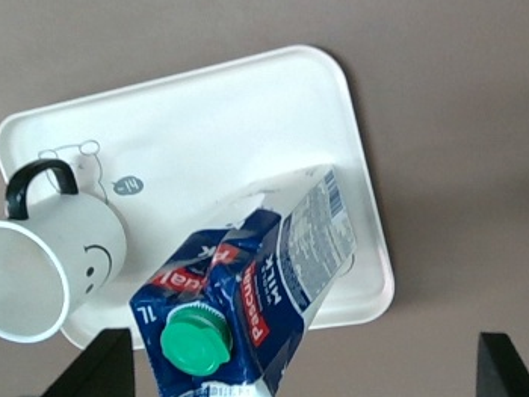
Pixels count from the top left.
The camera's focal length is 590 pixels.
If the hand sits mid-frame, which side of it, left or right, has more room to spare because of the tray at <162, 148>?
Right
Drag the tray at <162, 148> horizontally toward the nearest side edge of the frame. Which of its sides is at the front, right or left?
Left
